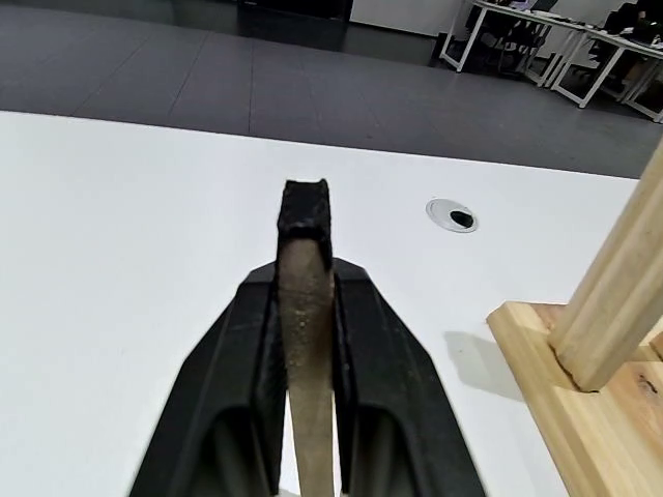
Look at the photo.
(1) How far back from the lens is pixel (588, 451) in inches? Leave out the unit.
Solution: 7.0
(2) In the actual world, pixel (32, 335) is how far from pixel (632, 370) in inches? Leave out the unit.
Solution: 16.2
(3) Tell me the distance between the camera and pixel (32, 335). Use inches. Leave out the unit.
Solution: 7.9
(4) what is distance of pixel (632, 370) to the camera
Use inches. Leave out the unit.
Solution: 8.8
(5) depth of pixel (563, 430)
Use inches. Leave out the unit.
Solution: 7.6
(6) need distance pixel (467, 351) to pixel (588, 451)
Use inches. Leave out the unit.
Solution: 3.4
(7) If I'm looking through this camera, how far away is pixel (467, 351) in inches? Leave out the unit.
Solution: 9.7
